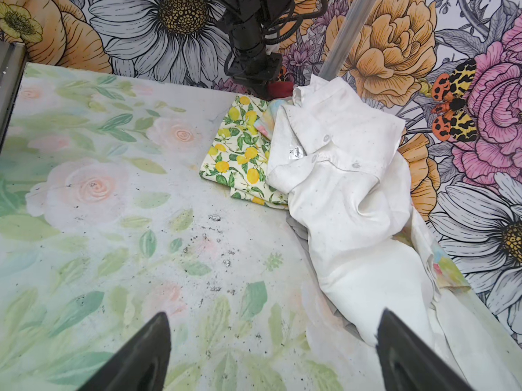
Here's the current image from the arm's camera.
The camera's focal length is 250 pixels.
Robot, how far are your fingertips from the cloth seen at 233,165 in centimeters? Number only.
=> 32.4
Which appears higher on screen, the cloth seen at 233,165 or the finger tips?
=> the cloth seen at 233,165
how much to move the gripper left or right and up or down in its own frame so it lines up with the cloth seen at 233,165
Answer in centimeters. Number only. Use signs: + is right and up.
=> -6.2, -6.9
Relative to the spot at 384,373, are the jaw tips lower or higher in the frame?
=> higher
